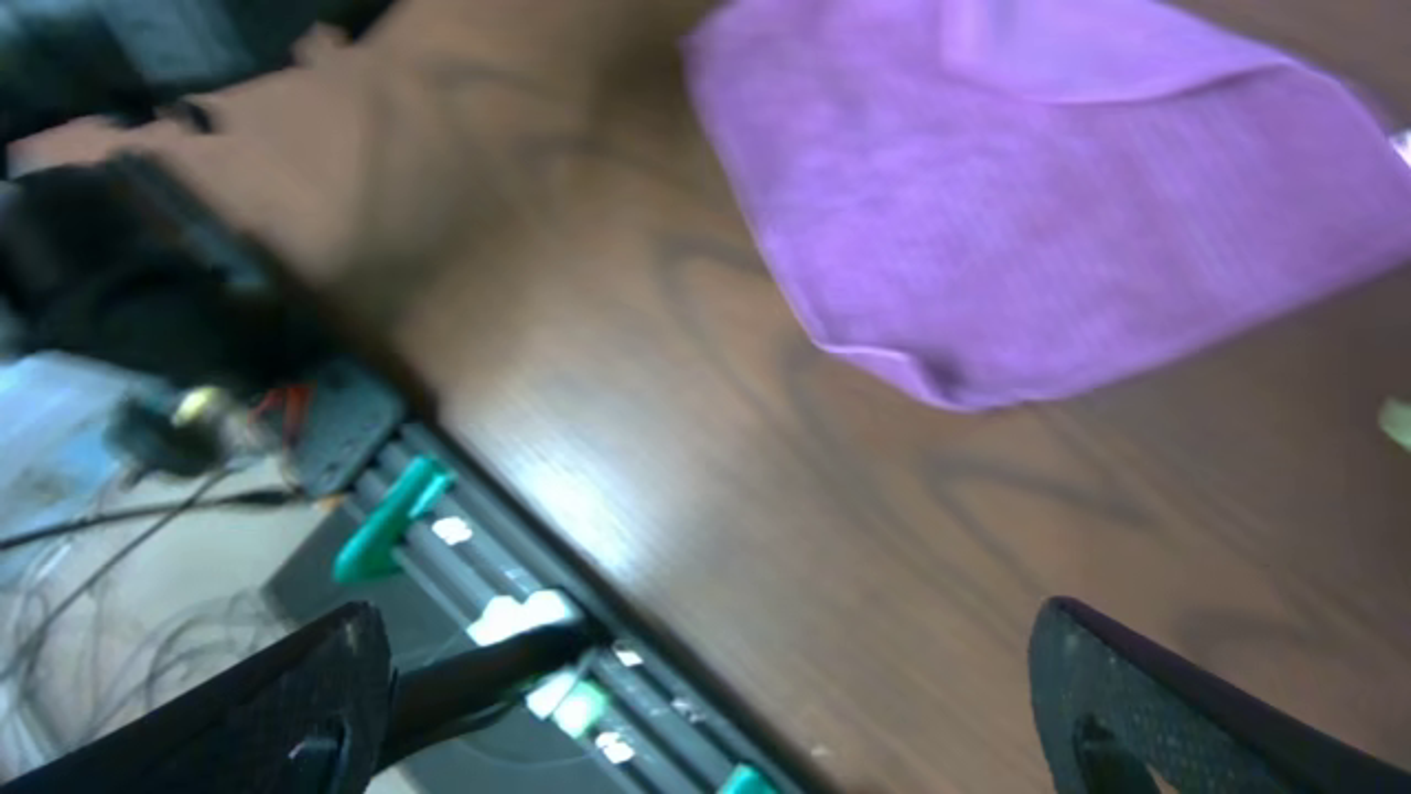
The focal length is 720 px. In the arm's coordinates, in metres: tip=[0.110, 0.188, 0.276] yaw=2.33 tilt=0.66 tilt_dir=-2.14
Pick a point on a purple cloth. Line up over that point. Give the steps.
Purple cloth: pixel (1061, 184)
Where the gripper would land: (803, 577)
Gap right in the image ≈ 0.144 m
Gap up in the image ≈ 0.208 m
Image right, in the arm's axes = (cos(yaw), sin(yaw)) = (cos(2.33), sin(2.33)) = (-0.688, 0.725)
Image up, in the arm's axes = (-sin(yaw), cos(yaw)) = (-0.725, -0.688)
Move = gap right × image right + gap up × image up = 0.144 × (-0.688, 0.725) + 0.208 × (-0.725, -0.688) = (-0.250, -0.039) m
Goal = tip + move = (0.110, 0.188) + (-0.250, -0.039) = (-0.140, 0.149) m
Distance to move = √((-0.250)² + (-0.039)²) = 0.253 m
Lined up before moving (within 0.02 m)? 0.253 ≥ 0.02, so no
